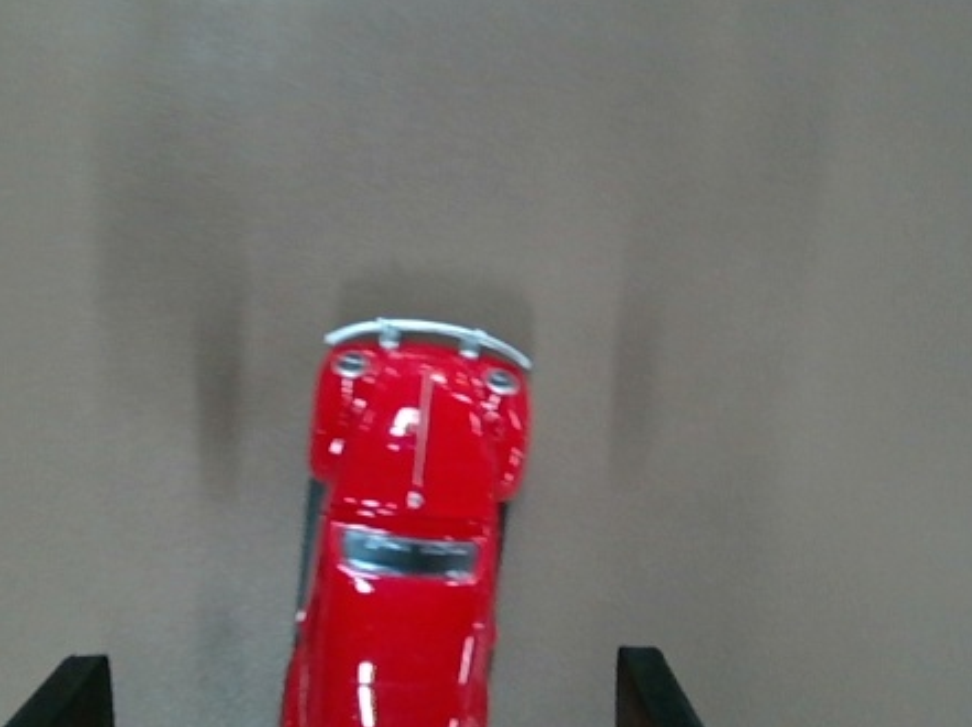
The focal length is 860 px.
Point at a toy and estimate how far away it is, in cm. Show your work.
Location: (419, 443)
Opposite edges: (302, 563), (494, 584)
Apparent span = sqrt((494 - 302)**2 + (584 - 563)**2) = 193 px
True span ~ 3.9 cm
Depth = focal length * true span / apparent span = 860 * 3.9 / 193 = 17.4 cm
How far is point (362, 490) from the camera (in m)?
0.166
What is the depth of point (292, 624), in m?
0.198
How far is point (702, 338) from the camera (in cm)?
19.2
